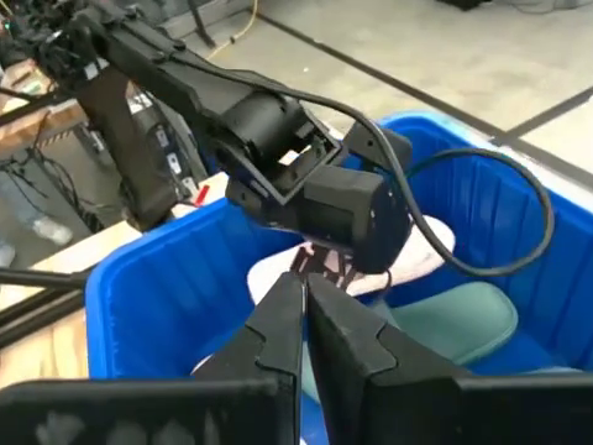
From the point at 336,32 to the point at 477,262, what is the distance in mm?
3525

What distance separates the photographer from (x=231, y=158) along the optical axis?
0.290 metres

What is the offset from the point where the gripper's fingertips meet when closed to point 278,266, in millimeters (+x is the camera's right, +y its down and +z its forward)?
(-26, 33, 364)

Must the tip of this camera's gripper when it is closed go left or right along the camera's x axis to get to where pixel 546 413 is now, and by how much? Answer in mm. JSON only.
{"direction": "right", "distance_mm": 19}

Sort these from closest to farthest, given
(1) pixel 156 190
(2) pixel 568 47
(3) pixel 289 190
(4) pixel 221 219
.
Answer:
(3) pixel 289 190
(4) pixel 221 219
(1) pixel 156 190
(2) pixel 568 47

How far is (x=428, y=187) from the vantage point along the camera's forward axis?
1.734ft

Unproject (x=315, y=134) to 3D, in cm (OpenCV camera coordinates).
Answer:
(1.5, -7.0, 32.2)

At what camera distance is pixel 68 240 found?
223.9 centimetres

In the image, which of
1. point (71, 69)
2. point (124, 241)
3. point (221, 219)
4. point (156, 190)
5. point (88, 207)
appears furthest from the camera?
point (88, 207)

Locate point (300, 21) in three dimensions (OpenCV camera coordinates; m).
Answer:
(0.040, -2.016, 4.039)

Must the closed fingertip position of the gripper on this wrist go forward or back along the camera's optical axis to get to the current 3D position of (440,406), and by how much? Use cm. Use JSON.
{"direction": "back", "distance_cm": 6.7}

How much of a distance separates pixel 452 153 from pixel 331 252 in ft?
0.556

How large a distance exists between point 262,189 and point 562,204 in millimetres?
258

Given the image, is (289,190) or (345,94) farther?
(345,94)

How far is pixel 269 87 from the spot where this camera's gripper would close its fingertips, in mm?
224

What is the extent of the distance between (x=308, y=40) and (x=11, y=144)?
9.399 feet

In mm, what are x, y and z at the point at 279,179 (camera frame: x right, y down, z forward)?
(-13, -31, 296)

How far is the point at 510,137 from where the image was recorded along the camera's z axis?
2036 millimetres

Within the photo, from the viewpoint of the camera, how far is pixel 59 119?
143.2 centimetres

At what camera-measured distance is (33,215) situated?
2155 mm

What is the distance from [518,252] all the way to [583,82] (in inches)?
92.11

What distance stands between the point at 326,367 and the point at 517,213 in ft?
1.244

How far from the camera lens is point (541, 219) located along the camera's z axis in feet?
1.235

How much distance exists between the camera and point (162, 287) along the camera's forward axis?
47.3 cm

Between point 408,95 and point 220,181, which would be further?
point 408,95

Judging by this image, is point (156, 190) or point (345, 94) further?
point (345, 94)

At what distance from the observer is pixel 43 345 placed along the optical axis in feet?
2.104
